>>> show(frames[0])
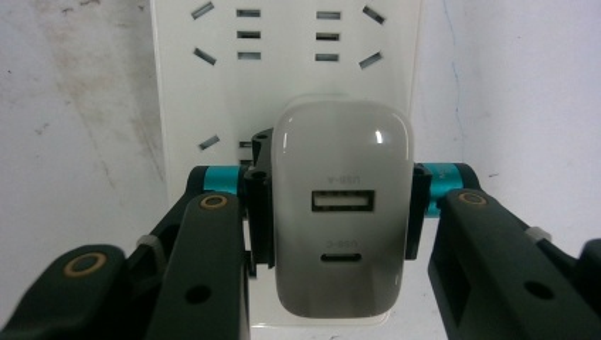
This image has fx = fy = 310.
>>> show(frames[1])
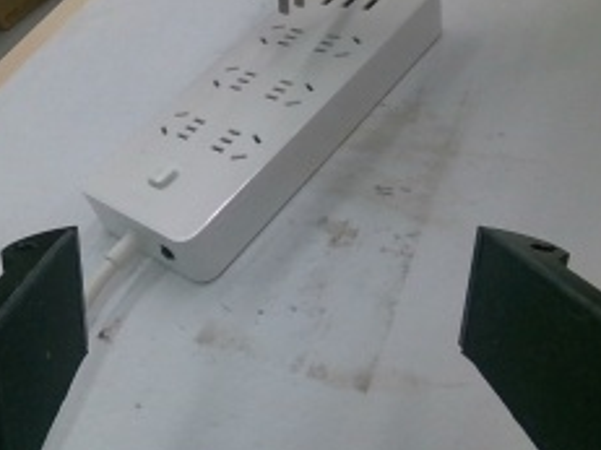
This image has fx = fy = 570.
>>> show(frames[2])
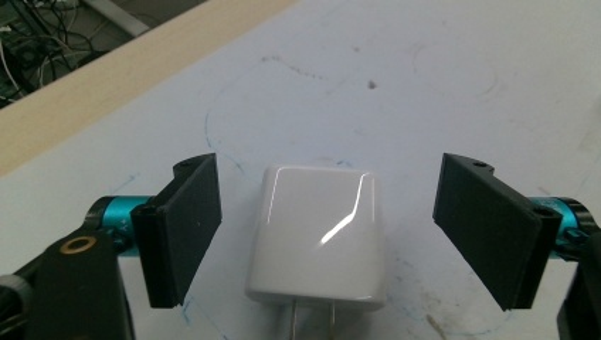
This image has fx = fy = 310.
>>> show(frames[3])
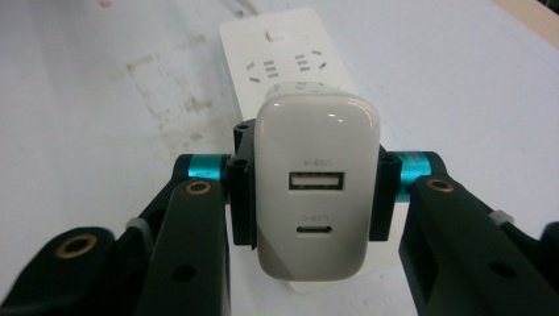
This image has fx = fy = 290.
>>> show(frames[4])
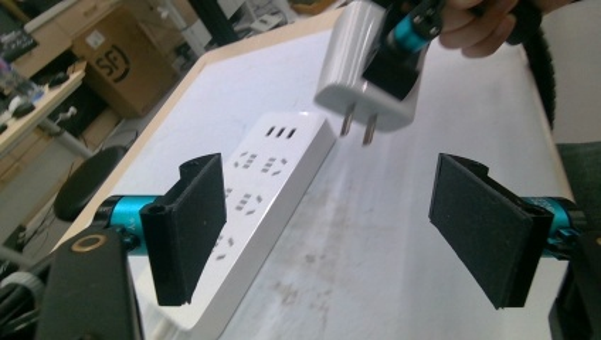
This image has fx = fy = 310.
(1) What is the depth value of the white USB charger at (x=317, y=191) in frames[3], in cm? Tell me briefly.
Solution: Somewhere near 8.4 centimeters.
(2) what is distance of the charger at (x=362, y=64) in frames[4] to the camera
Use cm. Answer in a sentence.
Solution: It's roughly 14.2 centimeters from the lens.
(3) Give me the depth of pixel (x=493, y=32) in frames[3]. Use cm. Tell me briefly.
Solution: 28.5 centimeters, roughly.
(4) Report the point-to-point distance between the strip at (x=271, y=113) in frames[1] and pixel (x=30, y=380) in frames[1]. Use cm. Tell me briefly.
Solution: Straight line: 22.1 centimeters.
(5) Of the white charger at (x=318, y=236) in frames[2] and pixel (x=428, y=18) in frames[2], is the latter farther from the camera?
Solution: Yep.
